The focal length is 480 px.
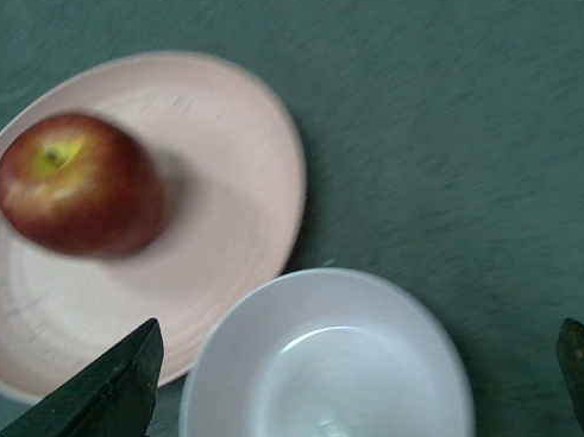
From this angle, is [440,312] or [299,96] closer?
[440,312]

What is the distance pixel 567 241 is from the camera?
24.9 cm

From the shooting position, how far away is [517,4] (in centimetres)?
32.5

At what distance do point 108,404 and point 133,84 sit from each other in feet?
1.005

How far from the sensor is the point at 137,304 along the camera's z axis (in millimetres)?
282

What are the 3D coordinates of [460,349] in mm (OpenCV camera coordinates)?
(87, 68, 238)

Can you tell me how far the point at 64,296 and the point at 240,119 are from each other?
0.157 meters

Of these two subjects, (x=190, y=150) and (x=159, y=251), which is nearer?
(x=159, y=251)

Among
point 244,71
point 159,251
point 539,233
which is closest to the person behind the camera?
point 539,233

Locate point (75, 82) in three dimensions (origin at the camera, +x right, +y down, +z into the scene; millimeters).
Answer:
(-154, -97, 344)

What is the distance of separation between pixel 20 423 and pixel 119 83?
0.314 meters

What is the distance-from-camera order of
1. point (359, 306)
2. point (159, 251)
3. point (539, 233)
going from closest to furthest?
1. point (359, 306)
2. point (539, 233)
3. point (159, 251)

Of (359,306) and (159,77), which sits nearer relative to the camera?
(359,306)

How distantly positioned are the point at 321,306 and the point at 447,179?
114 mm

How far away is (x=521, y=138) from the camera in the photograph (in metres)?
0.281

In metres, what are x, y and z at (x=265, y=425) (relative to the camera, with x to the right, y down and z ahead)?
(-0.013, 0.105, 0.238)

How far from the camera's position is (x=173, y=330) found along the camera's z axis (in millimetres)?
269

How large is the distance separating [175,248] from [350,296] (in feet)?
0.399

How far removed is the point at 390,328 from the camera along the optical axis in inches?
9.10

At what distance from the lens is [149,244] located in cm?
29.6

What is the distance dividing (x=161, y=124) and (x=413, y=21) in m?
0.195

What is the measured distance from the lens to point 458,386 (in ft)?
0.665

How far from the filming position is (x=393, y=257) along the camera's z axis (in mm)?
268
